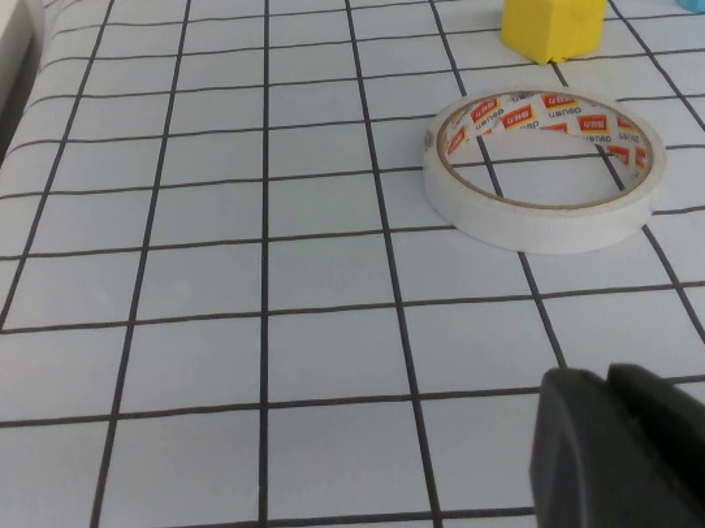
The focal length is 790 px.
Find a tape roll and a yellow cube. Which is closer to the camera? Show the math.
Tape roll: pixel (544, 176), depth ≈ 35.5 cm
Yellow cube: pixel (553, 11), depth ≈ 40.7 cm
Depths: 35.5 < 40.7
Closer to the camera: tape roll
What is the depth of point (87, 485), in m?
0.250
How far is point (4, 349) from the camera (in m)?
0.297
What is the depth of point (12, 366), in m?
0.291
